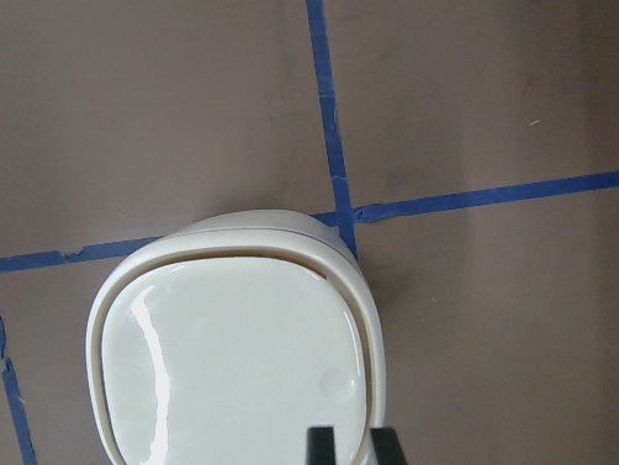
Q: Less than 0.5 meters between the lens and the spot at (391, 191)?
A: Yes.
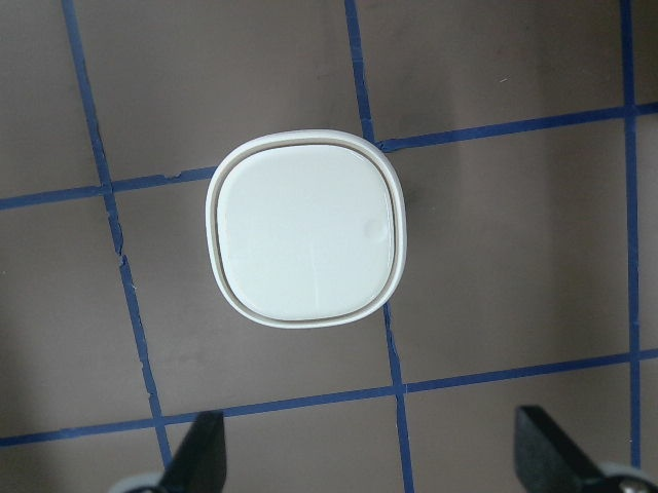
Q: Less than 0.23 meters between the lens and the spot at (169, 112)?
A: No.
